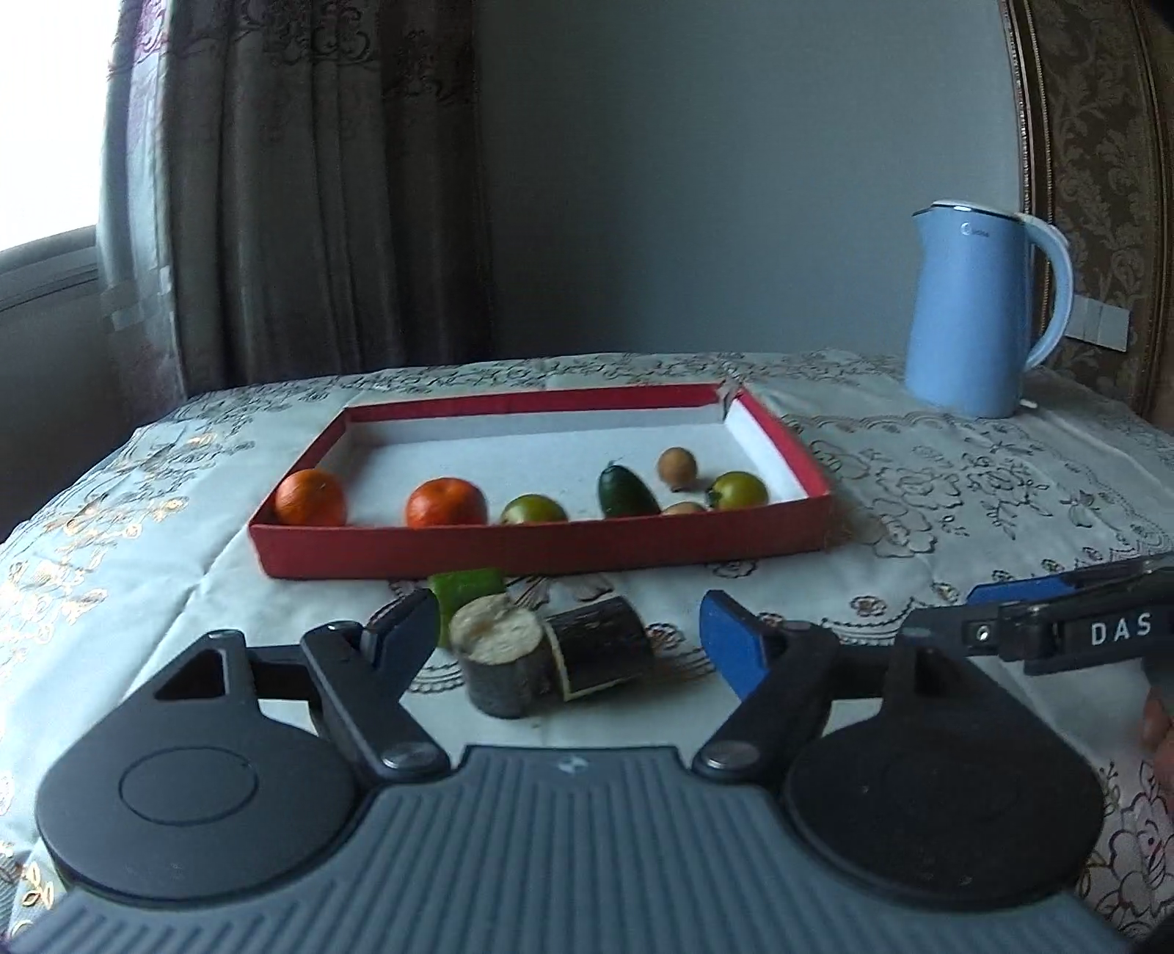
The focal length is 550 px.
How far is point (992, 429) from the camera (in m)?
0.44
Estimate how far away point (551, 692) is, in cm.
20.2
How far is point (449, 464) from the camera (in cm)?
38.7
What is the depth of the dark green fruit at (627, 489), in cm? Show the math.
True size ≈ 2.7 cm
Opposite edges: (598, 491), (648, 488)
Size in the image = √((648 − 598)² + (491 − 488)²) = 50 px
Depth = focal length × true size / size in the image = 550 × 2.7 / 50 = 29.7 cm
